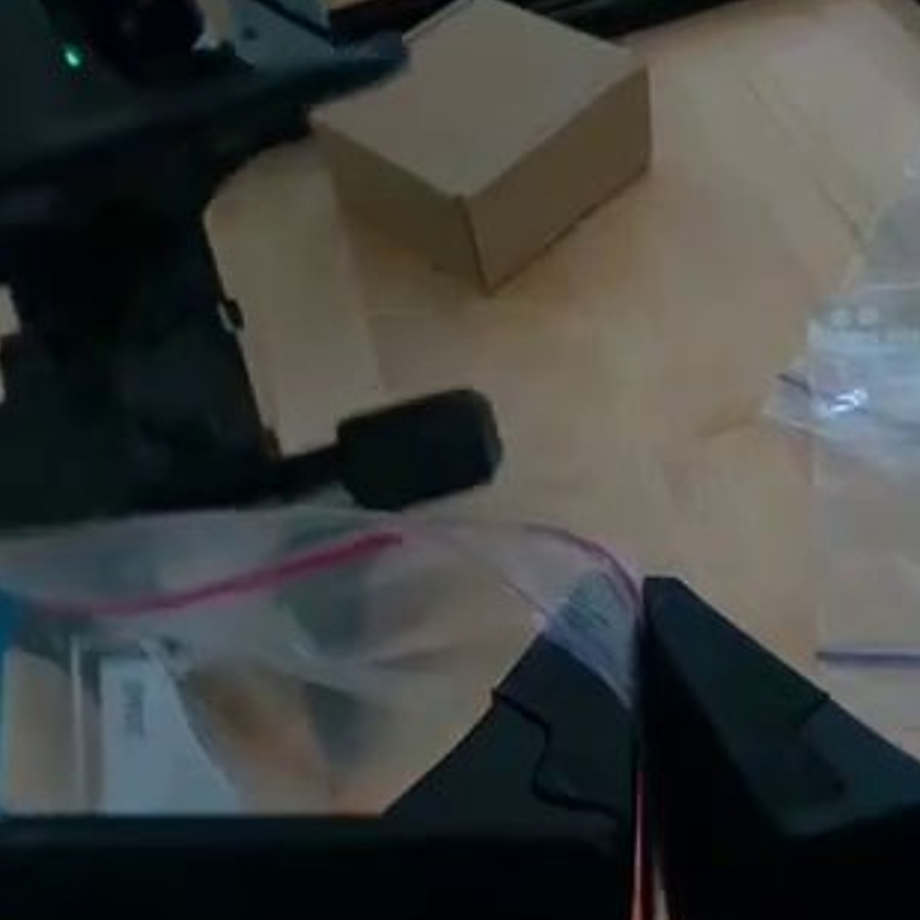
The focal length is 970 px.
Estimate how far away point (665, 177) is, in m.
0.429
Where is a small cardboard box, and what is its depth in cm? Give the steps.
Position in the image: (498, 138)
Endpoints: (378, 224), (599, 43)
Apparent size = sqrt((599 - 378)**2 + (224 - 43)**2) = 286 px
True size ~ 12.0 cm
Distance = focal length * true size / apparent size = 970 * 12.0 / 286 = 40.7 cm
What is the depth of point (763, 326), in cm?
36.9
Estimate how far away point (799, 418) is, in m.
0.342
